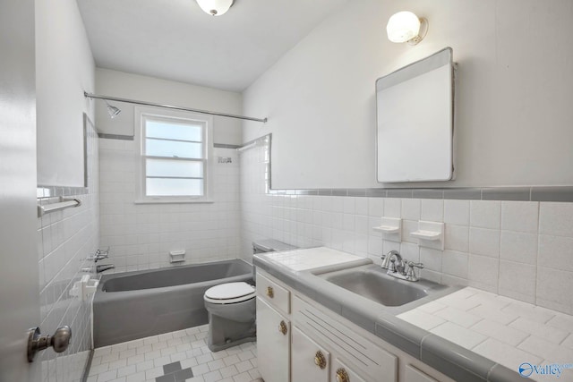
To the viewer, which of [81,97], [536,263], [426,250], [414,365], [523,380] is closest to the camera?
[523,380]

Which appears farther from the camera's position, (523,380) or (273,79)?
(273,79)

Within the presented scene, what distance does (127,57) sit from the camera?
2613 millimetres

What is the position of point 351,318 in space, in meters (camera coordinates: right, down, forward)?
(0.24, 0.48, 0.98)

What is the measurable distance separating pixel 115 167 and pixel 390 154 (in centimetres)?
291

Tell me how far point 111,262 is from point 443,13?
11.7 feet

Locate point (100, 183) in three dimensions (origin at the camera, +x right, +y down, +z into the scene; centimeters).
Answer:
(-204, -8, 286)

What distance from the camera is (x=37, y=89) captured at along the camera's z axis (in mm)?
1010

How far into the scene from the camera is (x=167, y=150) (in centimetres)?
323

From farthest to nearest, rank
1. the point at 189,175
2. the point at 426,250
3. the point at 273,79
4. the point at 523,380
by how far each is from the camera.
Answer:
the point at 189,175
the point at 273,79
the point at 426,250
the point at 523,380

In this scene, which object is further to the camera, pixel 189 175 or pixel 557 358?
pixel 189 175

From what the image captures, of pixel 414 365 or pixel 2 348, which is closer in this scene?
pixel 2 348

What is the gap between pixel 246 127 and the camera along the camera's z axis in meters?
3.43

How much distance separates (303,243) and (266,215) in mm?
774

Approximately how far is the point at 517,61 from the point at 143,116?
333 centimetres

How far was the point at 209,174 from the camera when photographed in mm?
3420

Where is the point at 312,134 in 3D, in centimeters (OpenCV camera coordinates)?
(21, -47, 215)

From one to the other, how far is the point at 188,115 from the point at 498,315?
3381mm

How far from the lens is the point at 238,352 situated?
212 centimetres

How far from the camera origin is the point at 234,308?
2131 millimetres

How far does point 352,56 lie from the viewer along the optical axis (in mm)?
1755

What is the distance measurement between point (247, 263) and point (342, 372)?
94.5 inches

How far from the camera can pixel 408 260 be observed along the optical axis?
1.38 meters
